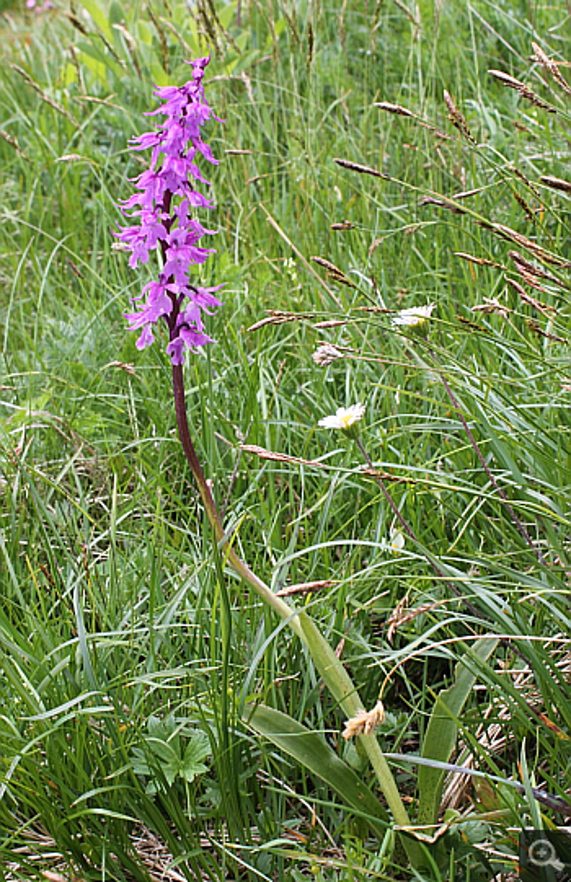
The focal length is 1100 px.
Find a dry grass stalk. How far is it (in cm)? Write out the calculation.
Position in the image: (278, 455)
Endpoints: (240, 447), (323, 467)
Size in the image = sqrt((323 - 240)^2 + (467 - 447)^2) = 85 px
True size: about 3.2 cm
Depth = focal length * true size / size in the image = 1100 * 3.2 / 85 = 41.4 cm
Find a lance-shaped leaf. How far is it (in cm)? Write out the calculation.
Position in the image: (318, 762)
Endpoints: (256, 706), (387, 820)
Size in the image = sqrt((387 - 256)^2 + (820 - 706)^2) = 174 px
True size: about 6.5 cm
Depth = focal length * true size / size in the image = 1100 * 6.5 / 174 = 41.1 cm
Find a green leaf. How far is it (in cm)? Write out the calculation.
Position in the image: (446, 734)
Endpoints: (418, 822), (482, 638)
Size in the image = sqrt((482 - 418)^2 + (822 - 638)^2) = 195 px
True size: about 7.3 cm
Depth = focal length * true size / size in the image = 1100 * 7.3 / 195 = 41.2 cm
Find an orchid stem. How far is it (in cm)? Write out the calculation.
Position in the image: (291, 615)
Endpoints: (173, 366), (413, 855)
Size in the image = sqrt((413 - 173)^2 + (855 - 366)^2) = 545 px
True size: about 20.2 cm
Depth = focal length * true size / size in the image = 1100 * 20.2 / 545 = 40.8 cm
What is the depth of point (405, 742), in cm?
47.4
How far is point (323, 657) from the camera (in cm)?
40.6
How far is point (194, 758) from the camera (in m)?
0.42
